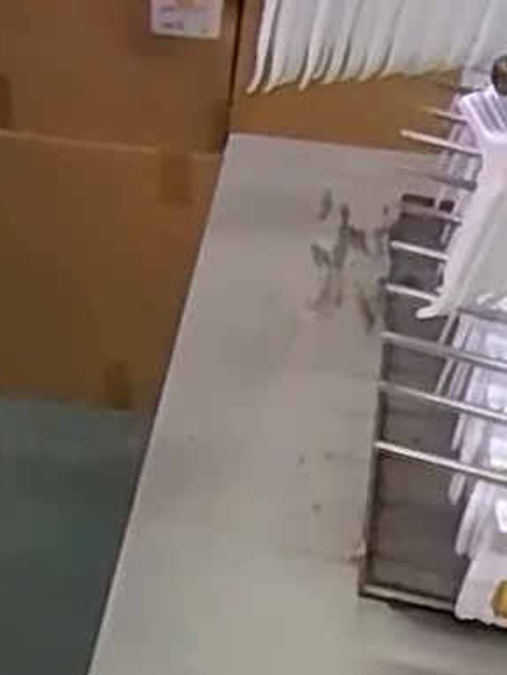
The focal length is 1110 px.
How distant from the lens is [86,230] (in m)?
1.683

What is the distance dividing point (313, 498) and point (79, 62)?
104.9 centimetres

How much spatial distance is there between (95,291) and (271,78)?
1464 mm

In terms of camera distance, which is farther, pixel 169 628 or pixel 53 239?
pixel 53 239

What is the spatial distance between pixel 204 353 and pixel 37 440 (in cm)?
126.3

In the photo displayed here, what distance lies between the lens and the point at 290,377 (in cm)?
60.2

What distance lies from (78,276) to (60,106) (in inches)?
12.82

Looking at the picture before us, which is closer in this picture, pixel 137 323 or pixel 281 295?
pixel 281 295

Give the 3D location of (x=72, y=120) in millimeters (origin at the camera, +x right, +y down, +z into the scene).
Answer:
(-251, -302, 1526)

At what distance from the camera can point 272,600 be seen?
51.0 centimetres

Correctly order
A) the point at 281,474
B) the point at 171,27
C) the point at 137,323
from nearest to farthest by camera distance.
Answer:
the point at 281,474
the point at 171,27
the point at 137,323

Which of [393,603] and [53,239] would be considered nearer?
[393,603]

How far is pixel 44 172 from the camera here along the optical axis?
1.598 metres

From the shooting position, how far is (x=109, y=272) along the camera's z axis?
5.725ft

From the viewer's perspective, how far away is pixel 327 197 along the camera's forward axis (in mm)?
715

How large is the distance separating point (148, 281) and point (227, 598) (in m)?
1.271

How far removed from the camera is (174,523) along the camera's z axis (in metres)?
0.527

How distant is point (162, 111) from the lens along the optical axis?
1514mm

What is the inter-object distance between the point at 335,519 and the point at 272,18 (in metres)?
0.284

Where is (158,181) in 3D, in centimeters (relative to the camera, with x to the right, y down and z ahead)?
(-13.8, -22.6, 160.7)

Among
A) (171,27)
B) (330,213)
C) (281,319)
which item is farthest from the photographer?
(171,27)

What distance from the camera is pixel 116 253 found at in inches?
67.45

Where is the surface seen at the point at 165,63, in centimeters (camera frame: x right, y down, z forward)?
(-11.6, -36.0, 145.5)
